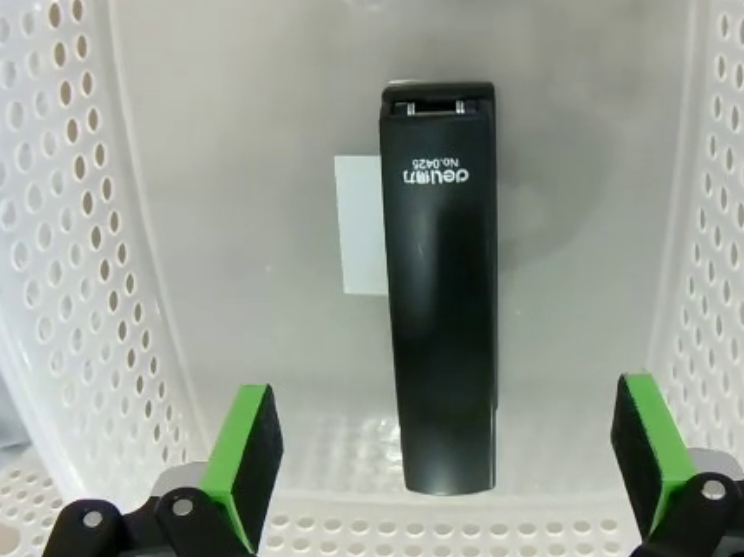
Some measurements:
**Question:** open gripper how much for the black stapler?
**Answer:** 2.8 cm.

